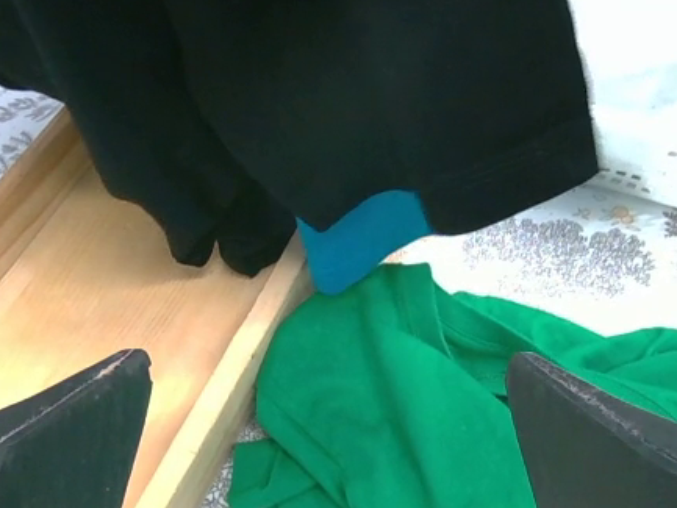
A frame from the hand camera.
Estimate how far from the lens point [288, 366] is. Give it in mm.
=> 362
Report the depth value at point [8, 488]. Give it in mm.
=> 84
What distance separates point [598, 335] from the camera, in mm?
=> 387
Please identify which of point [150, 221] and point [543, 338] is nearest the camera.
=> point [543, 338]
How far away does point [377, 425] sit from the point where this was shot, in mm?
=> 343
